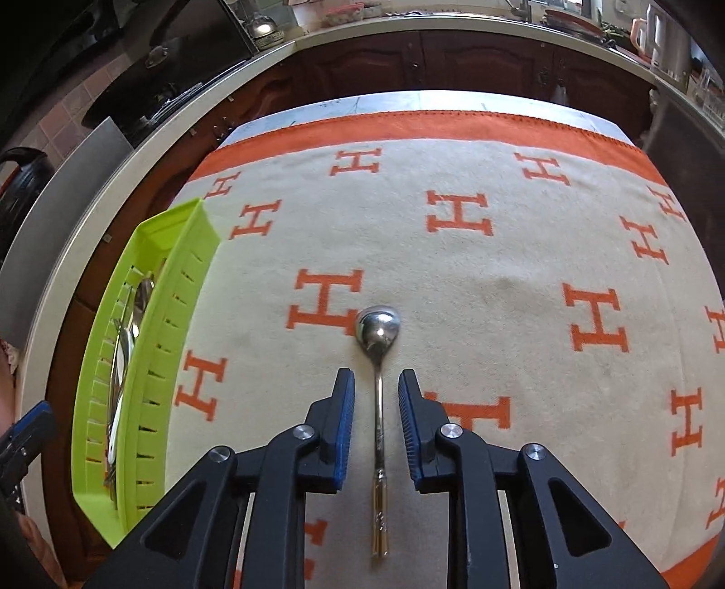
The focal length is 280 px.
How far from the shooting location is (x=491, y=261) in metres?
0.165

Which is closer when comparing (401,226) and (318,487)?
(318,487)

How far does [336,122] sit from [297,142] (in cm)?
5.8

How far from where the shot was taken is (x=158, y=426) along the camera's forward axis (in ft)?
0.476

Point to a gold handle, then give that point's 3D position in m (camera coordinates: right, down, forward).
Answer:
[380, 521], at (0.003, 0.107, 0.112)

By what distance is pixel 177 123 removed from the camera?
0.287 m

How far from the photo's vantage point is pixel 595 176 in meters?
0.185

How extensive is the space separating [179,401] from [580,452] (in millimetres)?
265

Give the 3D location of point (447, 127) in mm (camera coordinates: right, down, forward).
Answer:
(78, -201, 247)

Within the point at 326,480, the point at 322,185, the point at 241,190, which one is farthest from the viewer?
the point at 241,190

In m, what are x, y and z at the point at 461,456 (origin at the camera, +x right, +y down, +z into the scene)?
(0.025, 0.042, 0.069)

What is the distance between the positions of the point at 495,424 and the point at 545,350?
51mm

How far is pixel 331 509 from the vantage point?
0.391 ft

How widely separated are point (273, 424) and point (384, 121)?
325mm

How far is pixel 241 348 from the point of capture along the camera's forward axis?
0.565ft

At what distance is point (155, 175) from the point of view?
0.294 meters

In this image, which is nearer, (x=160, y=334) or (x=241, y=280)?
(x=160, y=334)

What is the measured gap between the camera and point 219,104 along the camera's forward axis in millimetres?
368
